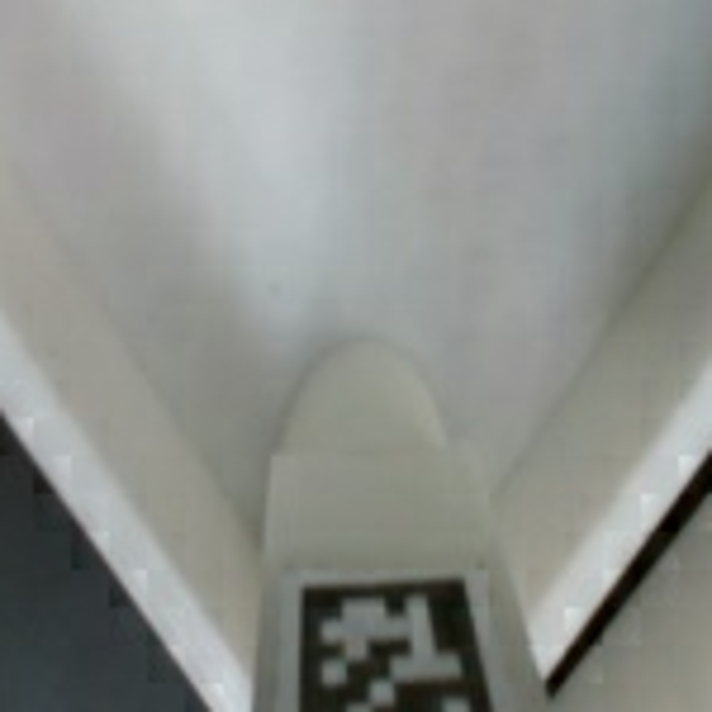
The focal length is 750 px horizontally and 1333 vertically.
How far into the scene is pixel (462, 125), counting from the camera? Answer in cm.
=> 13.0
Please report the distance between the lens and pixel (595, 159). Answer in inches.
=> 5.2
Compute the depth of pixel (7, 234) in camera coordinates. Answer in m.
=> 0.114
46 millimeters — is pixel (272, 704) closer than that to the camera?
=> No
